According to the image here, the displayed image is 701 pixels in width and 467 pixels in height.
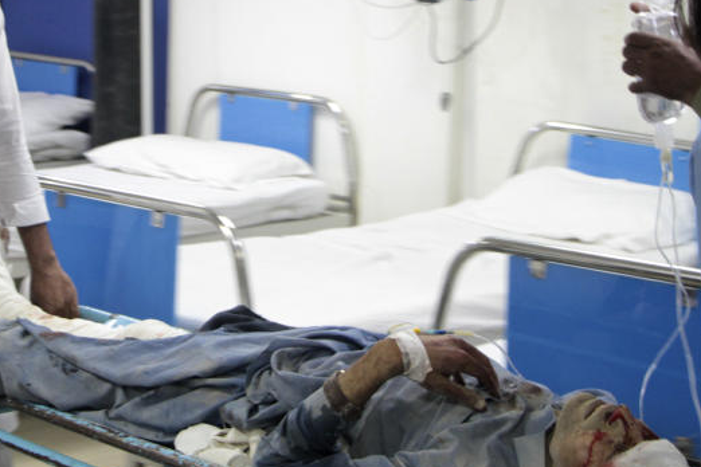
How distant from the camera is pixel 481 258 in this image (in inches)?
182

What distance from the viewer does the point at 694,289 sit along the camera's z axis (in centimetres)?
285

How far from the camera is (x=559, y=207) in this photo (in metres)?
4.67

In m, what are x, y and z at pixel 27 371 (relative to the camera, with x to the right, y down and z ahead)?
(-0.59, 0.25, 2.46)

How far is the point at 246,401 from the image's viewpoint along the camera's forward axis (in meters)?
2.36

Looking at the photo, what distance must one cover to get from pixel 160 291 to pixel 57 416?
1.31m

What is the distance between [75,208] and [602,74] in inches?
84.1

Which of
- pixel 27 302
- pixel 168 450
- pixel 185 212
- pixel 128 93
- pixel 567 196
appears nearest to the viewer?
pixel 168 450

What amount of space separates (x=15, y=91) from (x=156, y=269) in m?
0.72

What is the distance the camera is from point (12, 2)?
23.1 ft

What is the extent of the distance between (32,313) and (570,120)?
108 inches

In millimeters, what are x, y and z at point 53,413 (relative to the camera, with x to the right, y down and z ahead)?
(-530, 323, 2410)

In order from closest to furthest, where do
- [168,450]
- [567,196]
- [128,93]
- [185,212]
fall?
[168,450]
[185,212]
[567,196]
[128,93]

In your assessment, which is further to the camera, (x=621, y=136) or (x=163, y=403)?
(x=621, y=136)

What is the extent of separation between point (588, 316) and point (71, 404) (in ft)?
3.91

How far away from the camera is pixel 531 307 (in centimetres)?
313

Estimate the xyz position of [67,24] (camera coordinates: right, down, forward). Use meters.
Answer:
(-1.43, -1.06, 6.82)

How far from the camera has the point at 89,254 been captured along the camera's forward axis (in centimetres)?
387

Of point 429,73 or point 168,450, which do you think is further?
point 429,73

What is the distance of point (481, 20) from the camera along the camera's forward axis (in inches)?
210

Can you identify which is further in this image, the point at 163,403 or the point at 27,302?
the point at 27,302

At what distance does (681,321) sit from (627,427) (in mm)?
805

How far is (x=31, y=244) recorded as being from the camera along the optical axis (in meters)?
3.15
